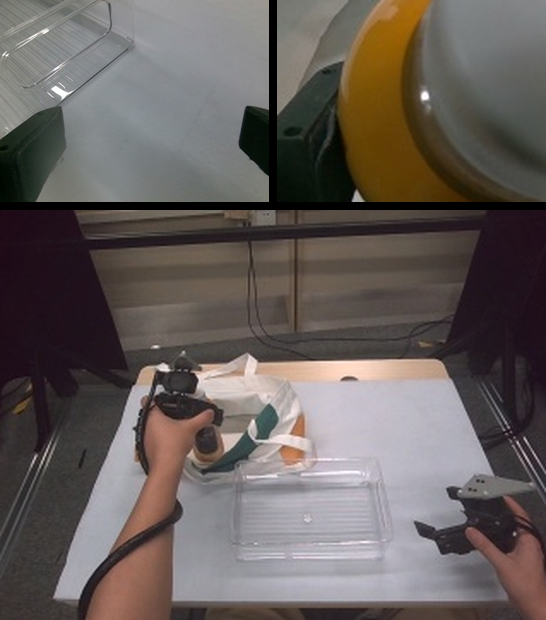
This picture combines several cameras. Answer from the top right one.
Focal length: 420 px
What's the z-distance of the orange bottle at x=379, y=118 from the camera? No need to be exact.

8cm

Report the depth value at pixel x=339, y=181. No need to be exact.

9cm

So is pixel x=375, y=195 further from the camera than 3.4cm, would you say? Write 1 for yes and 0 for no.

1

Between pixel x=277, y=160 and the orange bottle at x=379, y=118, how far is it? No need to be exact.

2cm

